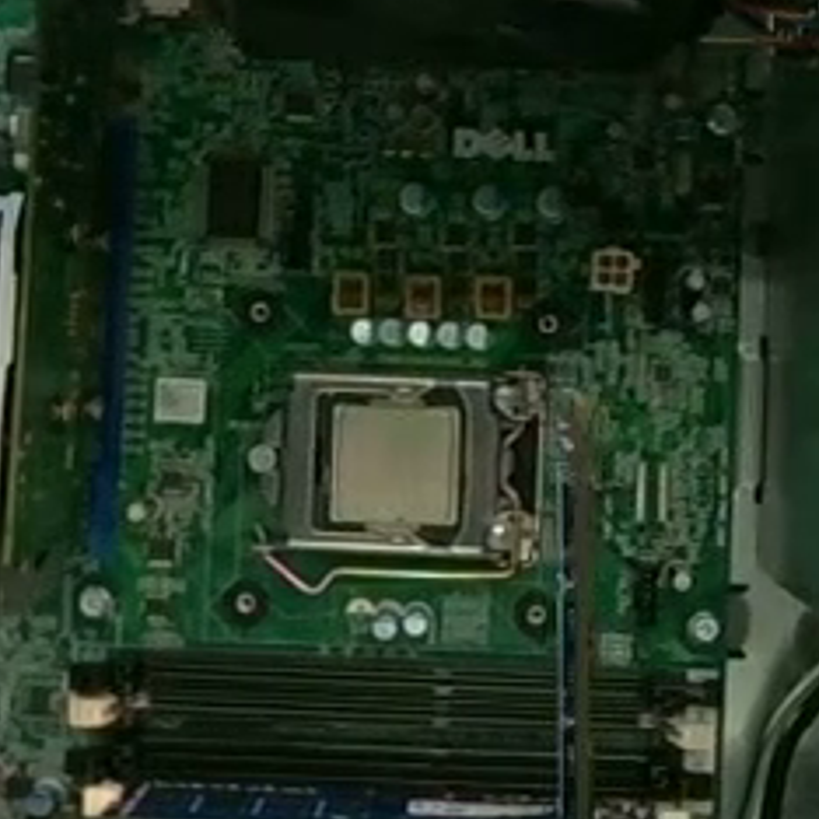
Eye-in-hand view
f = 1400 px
**Question:** For this image, determine the depth of the CPU socket at (400,470). Tell me briefly.
**Answer:** 35.3 cm, roughly.

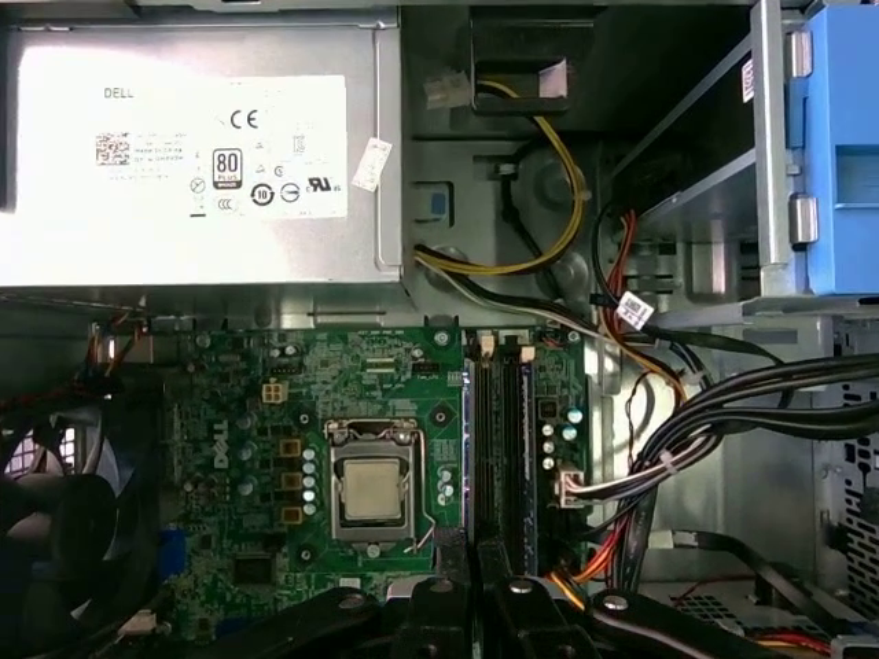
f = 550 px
**Question:** For this image, determine the depth of the CPU socket at (374,453). Tell me briefly.
**Answer:** 29.4 cm, roughly.

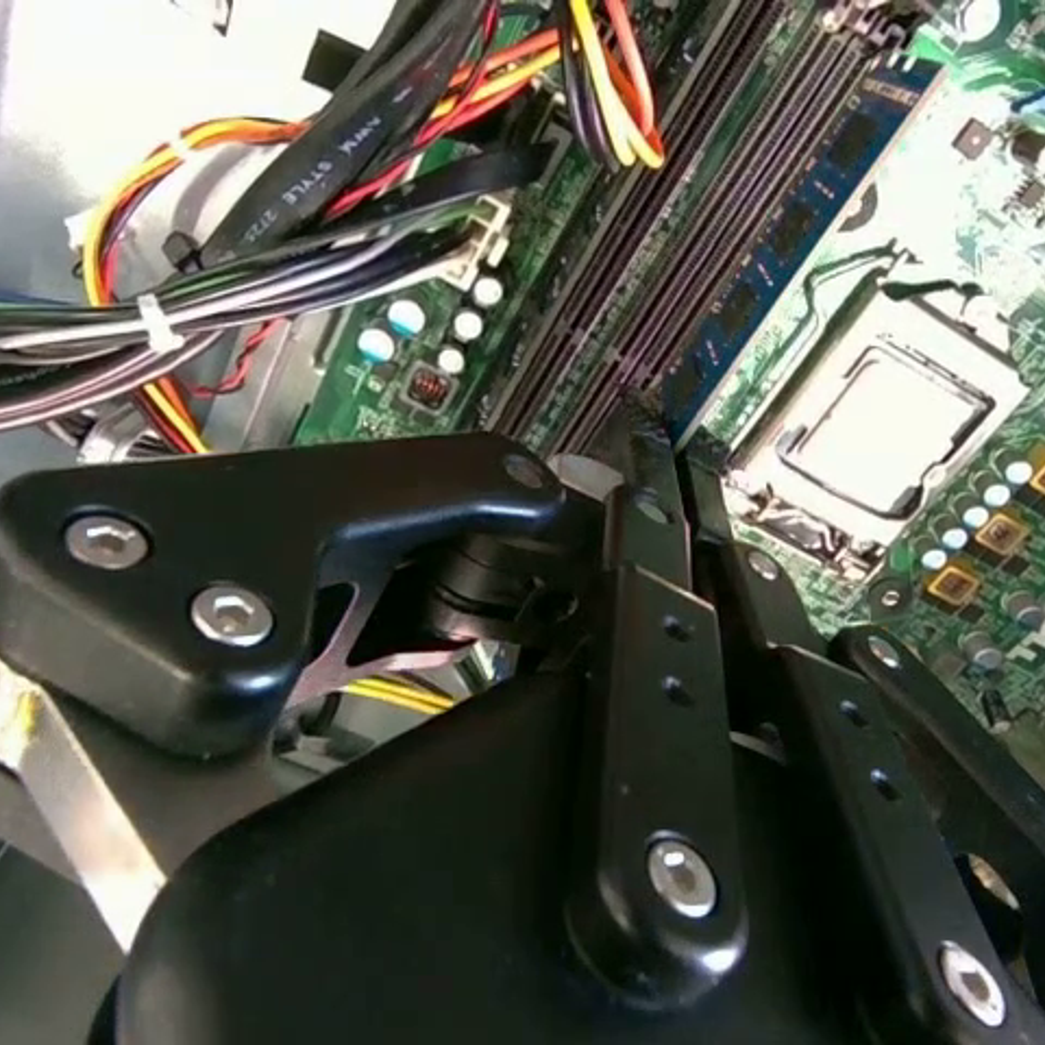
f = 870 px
**Question:** For this image, determine the depth of the processor socket at (893,397). Tell me briefly.
**Answer:** 19.5 cm, roughly.

